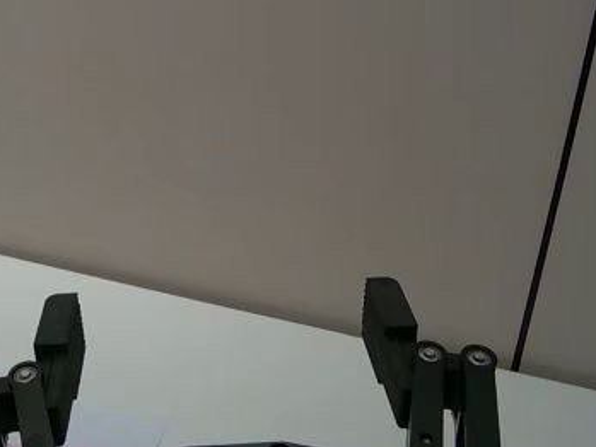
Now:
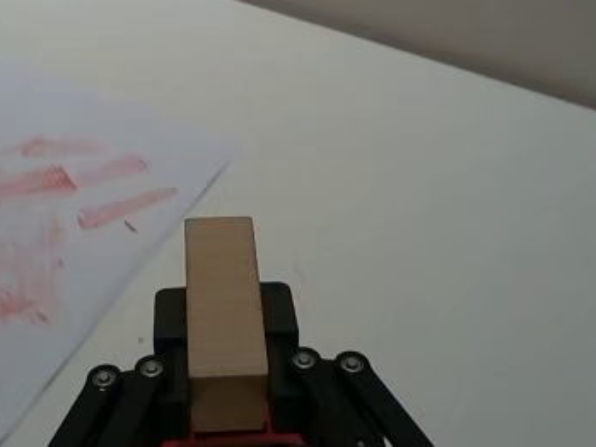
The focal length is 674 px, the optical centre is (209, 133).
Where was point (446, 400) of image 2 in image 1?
out of view
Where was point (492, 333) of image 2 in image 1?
out of view
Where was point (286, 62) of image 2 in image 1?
[193, 343]
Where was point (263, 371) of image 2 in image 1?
out of view
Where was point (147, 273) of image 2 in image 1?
out of view
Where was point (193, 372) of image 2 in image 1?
out of view
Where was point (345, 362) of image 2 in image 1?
on the gripper
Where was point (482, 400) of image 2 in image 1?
out of view
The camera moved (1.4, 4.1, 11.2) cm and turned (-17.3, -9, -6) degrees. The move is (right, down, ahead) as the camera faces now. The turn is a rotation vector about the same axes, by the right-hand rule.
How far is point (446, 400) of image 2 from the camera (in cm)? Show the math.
Match in image 1: out of view, so can't triangulate
Estimated depth ≈ 21.3 cm
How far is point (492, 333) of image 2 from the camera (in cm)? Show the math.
Match in image 1: out of view, so can't triangulate
Estimated depth ≈ 23.4 cm
